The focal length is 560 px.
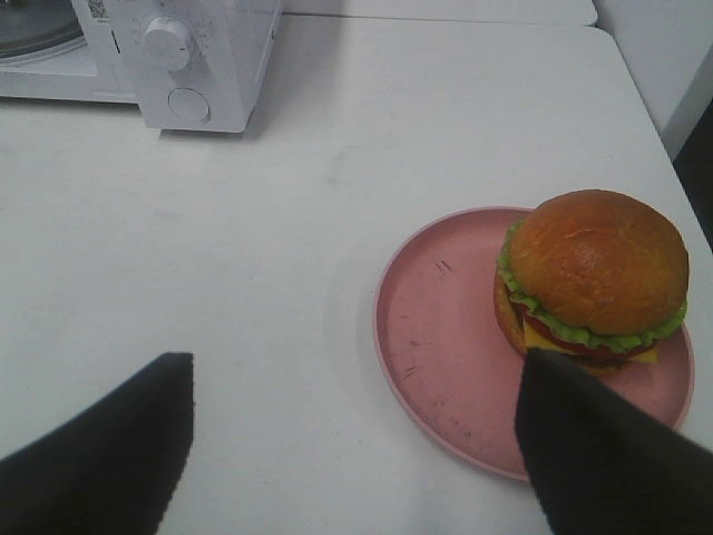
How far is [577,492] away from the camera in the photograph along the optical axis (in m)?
0.10

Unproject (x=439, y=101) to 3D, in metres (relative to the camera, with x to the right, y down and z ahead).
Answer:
(0.086, -0.149, 0.577)

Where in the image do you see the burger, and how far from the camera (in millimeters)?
[596, 273], 313 millimeters

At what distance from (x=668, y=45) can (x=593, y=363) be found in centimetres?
38.1

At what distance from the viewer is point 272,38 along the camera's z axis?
60.1 centimetres

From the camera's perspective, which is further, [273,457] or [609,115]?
[609,115]

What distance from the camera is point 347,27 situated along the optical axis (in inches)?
26.27

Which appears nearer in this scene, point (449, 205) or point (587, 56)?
point (449, 205)

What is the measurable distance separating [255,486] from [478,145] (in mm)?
358

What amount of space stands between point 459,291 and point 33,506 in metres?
0.37

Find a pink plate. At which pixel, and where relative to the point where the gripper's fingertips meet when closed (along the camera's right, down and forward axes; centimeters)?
(436, 334), offset (5.6, 3.2, 27.1)

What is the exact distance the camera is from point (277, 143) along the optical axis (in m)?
0.53

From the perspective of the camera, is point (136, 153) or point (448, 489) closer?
point (448, 489)

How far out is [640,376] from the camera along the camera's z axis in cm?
36.5

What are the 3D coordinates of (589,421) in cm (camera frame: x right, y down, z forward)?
(3.8, 2.8, 9.0)

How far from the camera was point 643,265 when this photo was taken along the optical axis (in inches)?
12.15

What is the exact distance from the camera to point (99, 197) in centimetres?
48.4

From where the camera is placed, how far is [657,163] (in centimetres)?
51.9

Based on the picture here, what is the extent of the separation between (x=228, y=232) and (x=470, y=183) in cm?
21.6
